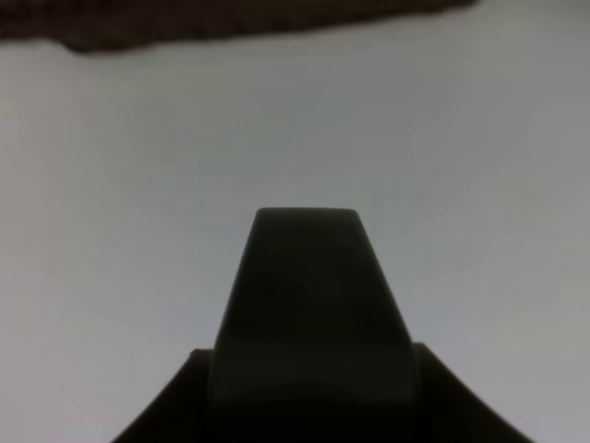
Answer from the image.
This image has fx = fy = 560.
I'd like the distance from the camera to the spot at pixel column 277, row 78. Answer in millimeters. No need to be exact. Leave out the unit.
318

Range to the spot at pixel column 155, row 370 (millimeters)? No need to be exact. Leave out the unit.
320

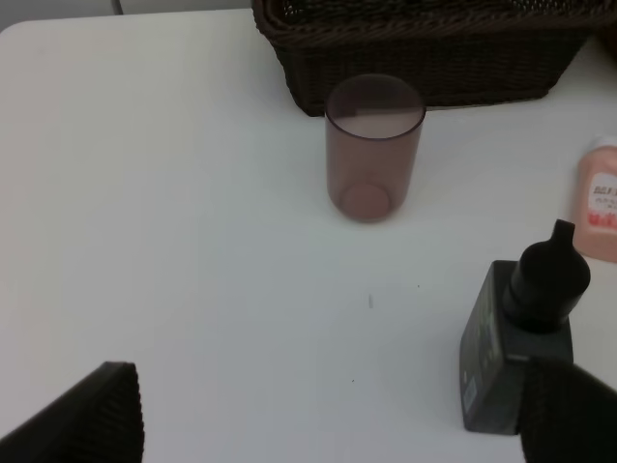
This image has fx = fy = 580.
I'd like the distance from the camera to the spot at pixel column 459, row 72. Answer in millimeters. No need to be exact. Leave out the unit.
485

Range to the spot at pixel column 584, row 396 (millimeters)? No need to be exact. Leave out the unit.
94

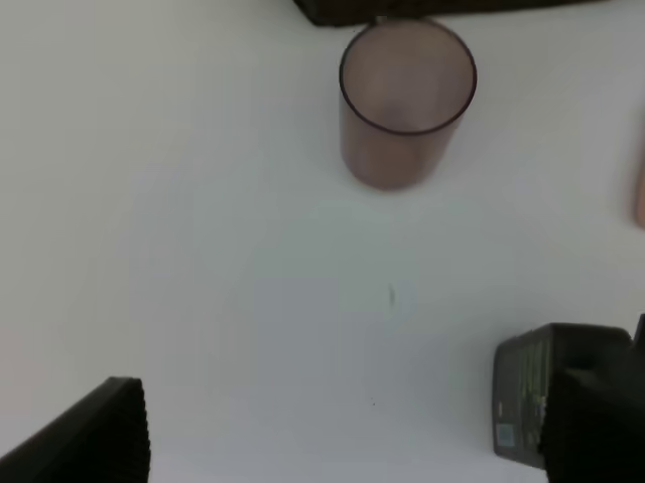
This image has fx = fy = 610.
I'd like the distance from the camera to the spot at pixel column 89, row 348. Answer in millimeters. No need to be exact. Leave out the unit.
357

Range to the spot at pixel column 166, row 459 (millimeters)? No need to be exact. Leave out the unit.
336

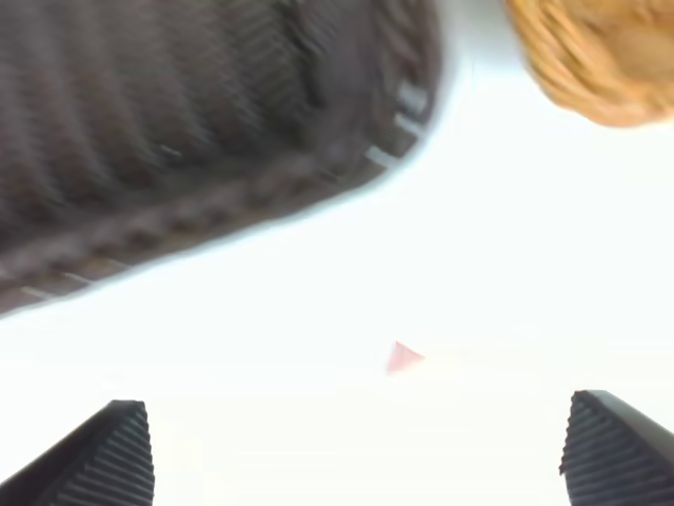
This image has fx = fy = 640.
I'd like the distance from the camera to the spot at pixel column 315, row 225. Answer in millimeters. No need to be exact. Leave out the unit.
259

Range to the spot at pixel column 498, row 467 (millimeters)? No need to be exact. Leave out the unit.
264

